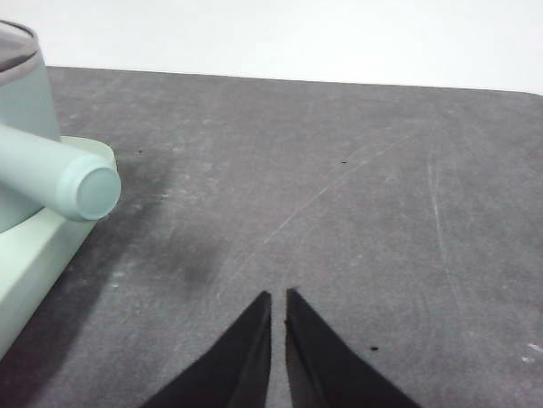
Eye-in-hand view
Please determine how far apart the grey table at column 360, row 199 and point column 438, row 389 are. About 19.4 centimeters.
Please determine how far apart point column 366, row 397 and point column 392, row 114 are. About 55.2 centimeters.
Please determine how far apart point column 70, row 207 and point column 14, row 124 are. About 8.6 centimeters.
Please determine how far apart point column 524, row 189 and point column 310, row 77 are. About 38.8 centimeters.
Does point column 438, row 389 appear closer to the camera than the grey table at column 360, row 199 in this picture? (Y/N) Y
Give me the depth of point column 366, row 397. I'd say 6.9 centimeters.
